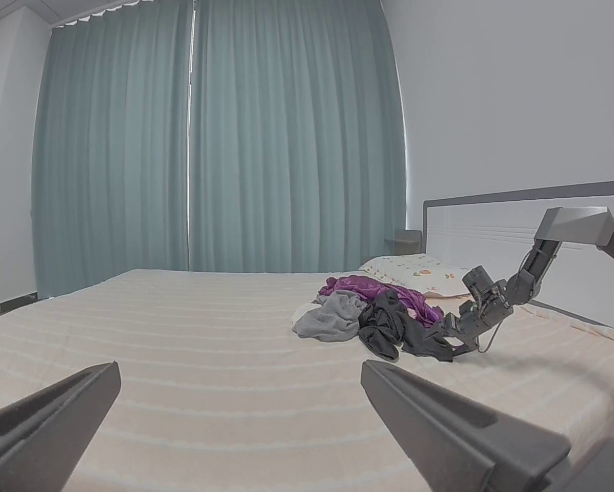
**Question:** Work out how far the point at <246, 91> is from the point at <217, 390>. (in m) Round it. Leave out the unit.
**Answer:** 2.0

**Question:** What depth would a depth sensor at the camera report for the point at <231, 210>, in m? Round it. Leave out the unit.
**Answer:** 1.9

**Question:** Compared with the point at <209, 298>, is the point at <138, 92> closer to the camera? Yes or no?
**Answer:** No

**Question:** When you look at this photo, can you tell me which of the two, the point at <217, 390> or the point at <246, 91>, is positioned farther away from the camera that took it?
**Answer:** point at <246, 91>

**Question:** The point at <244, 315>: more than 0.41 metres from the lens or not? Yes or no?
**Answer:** Yes

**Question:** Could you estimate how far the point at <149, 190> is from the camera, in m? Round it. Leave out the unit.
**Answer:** 1.8

